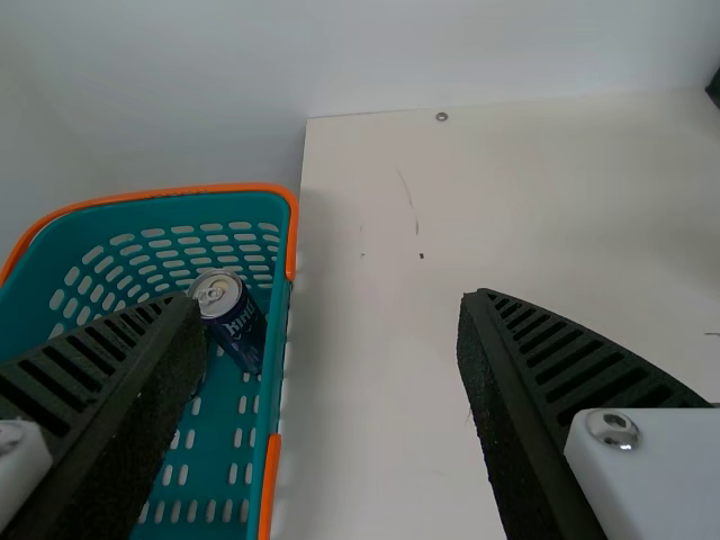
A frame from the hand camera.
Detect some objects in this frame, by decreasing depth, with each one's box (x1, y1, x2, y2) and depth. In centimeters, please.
1. teal plastic basket: [0, 184, 297, 540]; 46.0 cm
2. dark blue soda can: [188, 269, 267, 375]; 41.8 cm

